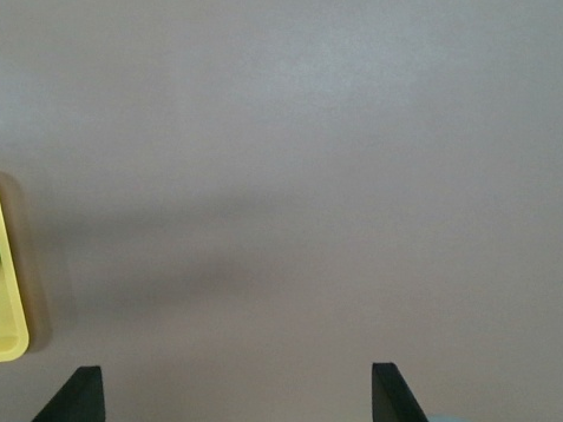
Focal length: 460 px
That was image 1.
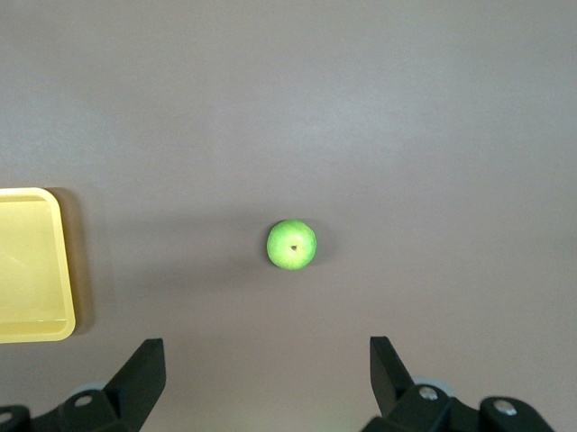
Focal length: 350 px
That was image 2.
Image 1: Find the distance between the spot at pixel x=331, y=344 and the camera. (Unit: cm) Roughly 64.4 cm from the viewpoint.
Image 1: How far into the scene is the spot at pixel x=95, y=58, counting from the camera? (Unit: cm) Looks like 56.3 cm.
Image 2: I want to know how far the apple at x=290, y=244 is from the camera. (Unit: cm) Estimated at 53.6 cm.
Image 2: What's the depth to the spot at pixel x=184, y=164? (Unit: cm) Around 56.7 cm.
